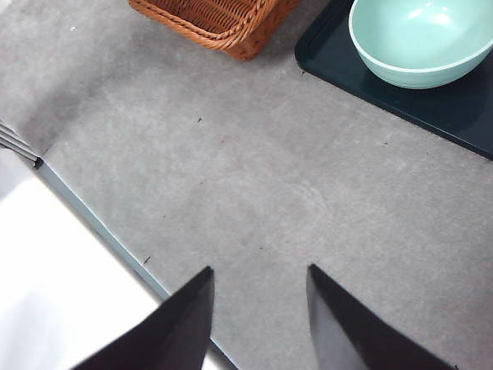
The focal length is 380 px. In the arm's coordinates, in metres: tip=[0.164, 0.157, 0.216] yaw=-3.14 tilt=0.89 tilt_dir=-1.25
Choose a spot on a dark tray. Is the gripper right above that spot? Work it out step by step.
Dark tray: pixel (474, 112)
Going straight down, the gripper lands at: (352, 335)
Error right in the picture ≈ 0.119 m
Error up in the picture ≈ 0.171 m
Picture right, in the arm's axes = (cos(yaw), sin(yaw)) = (cos(-3.14), sin(-3.14)) = (-1.000, -0.002)
Picture up, in the arm's axes = (-sin(yaw), cos(yaw)) = (0.002, -1.000)
Move = error right × picture right + error up × picture up = 0.119 × (-1.000, -0.002) + 0.171 × (0.002, -1.000) = (-0.119, -0.171) m
Target = tip + move = (0.164, 0.157) + (-0.119, -0.171) = (0.045, -0.014) m
Length of the move = √((-0.119)² + (-0.171)²) = 0.208 m
Lined up (within 0.02 m)? 0.208 ≥ 0.02, so no
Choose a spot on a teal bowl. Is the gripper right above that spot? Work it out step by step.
Teal bowl: pixel (421, 37)
Going straight down, the gripper lands at: (352, 335)
Error right in the picture ≈ 0.092 m
Error up in the picture ≈ 0.259 m
Picture right, in the arm's axes = (cos(yaw), sin(yaw)) = (cos(-3.14), sin(-3.14)) = (-1.000, -0.002)
Picture up, in the arm's axes = (-sin(yaw), cos(yaw)) = (0.002, -1.000)
Move = error right × picture right + error up × picture up = 0.092 × (-1.000, -0.002) + 0.259 × (0.002, -1.000) = (-0.091, -0.259) m
Target = tip + move = (0.164, 0.157) + (-0.091, -0.259) = (0.073, -0.102) m
Length of the move = √((-0.091)² + (-0.259)²) = 0.275 m
Lined up (within 0.02 m)? 0.275 ≥ 0.02, so no
